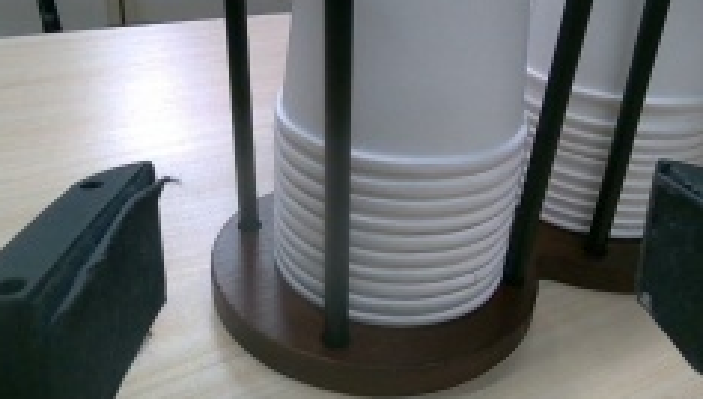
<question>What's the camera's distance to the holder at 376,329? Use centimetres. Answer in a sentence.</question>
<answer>The range from the camera to the holder at 376,329 is 18.7 centimetres.</answer>
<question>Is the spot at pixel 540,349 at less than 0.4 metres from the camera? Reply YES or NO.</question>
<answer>YES.</answer>
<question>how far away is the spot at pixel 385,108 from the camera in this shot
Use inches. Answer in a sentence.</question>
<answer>Seen from the camera, the spot at pixel 385,108 lies at a depth of 6.3 inches.</answer>
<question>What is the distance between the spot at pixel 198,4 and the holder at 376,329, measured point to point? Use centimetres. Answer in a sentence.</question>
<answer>Taking depth into account, the spot at pixel 198,4 and the holder at 376,329 are 152.3 centimetres apart.</answer>
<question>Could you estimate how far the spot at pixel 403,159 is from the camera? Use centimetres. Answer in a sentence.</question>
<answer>In camera coordinates, the spot at pixel 403,159 has a depth of 16.4 centimetres.</answer>
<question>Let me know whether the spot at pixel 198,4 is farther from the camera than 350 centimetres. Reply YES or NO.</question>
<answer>NO.</answer>
